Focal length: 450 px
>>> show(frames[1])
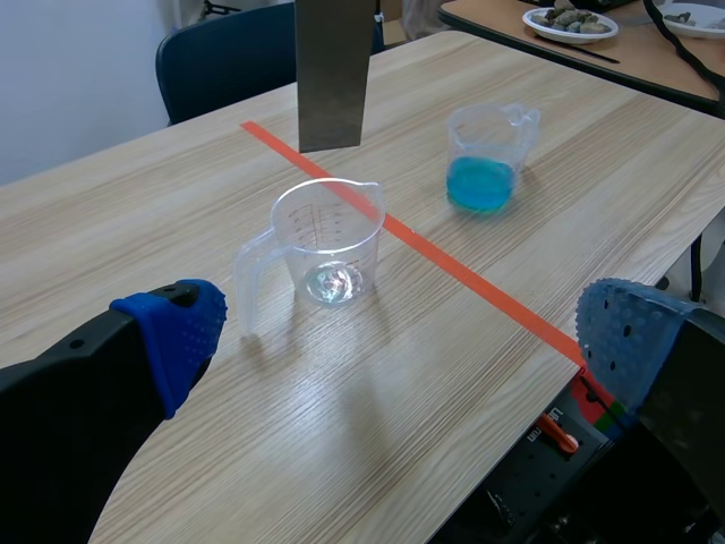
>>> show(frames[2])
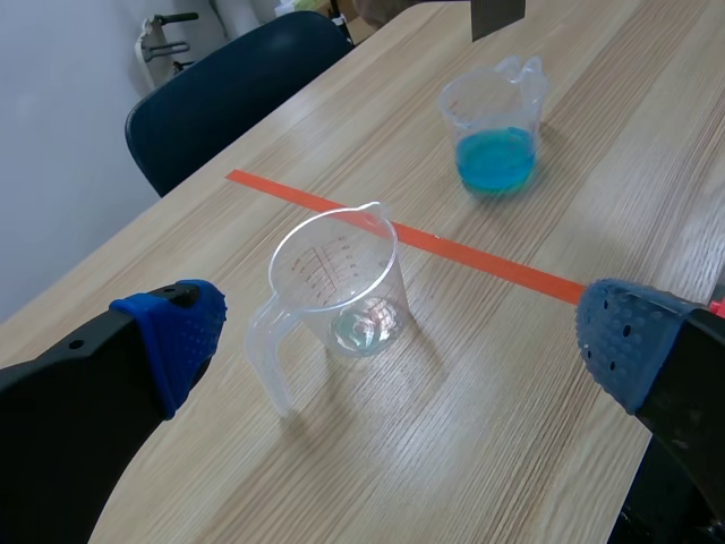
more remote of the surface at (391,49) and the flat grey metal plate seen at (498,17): The surface at (391,49).
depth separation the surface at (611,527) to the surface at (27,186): 848 mm.
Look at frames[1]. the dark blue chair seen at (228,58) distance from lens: 712 mm.
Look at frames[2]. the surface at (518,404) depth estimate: 297 mm.
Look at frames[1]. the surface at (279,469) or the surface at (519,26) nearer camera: The surface at (279,469).
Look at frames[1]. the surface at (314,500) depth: 300 mm.
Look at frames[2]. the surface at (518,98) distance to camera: 428 mm.
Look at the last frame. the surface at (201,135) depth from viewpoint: 681 mm.
